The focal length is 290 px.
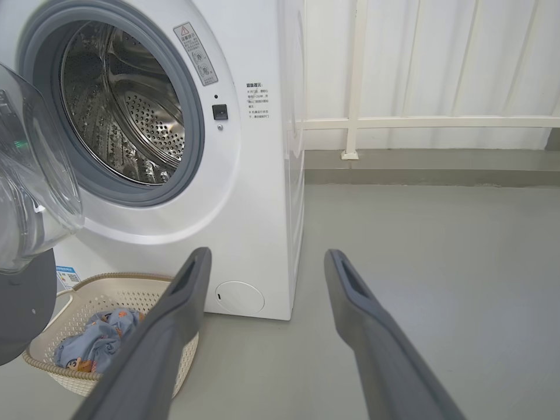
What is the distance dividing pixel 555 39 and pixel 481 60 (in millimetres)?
230

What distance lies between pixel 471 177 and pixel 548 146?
0.418 metres

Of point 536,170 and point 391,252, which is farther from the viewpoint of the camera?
point 536,170

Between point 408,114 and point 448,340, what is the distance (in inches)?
35.87

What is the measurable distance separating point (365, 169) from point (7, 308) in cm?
114.2

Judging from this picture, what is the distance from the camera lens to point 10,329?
0.247 meters

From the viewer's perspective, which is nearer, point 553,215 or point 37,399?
point 37,399

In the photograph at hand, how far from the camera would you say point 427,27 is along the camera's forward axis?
104.3 cm

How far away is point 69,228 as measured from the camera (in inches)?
12.66

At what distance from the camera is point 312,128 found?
123.4 centimetres

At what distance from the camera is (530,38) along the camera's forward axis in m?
0.983

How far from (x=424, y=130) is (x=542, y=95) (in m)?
0.403

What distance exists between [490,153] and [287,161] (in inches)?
45.84

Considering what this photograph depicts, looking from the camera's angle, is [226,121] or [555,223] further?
[555,223]

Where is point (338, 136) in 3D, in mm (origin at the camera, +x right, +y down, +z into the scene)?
(254, -322, 1286)

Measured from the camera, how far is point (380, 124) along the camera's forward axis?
1205mm

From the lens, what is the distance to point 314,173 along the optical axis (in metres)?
1.216

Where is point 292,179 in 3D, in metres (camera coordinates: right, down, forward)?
(0.022, -0.054, 0.528)

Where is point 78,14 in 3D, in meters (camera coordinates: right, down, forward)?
(-0.275, -0.269, 0.364)

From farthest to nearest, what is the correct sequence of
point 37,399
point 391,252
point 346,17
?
point 346,17 → point 391,252 → point 37,399

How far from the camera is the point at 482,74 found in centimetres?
108.5

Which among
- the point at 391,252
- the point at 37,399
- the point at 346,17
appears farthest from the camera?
the point at 346,17

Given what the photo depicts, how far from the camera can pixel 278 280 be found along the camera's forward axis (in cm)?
55.1
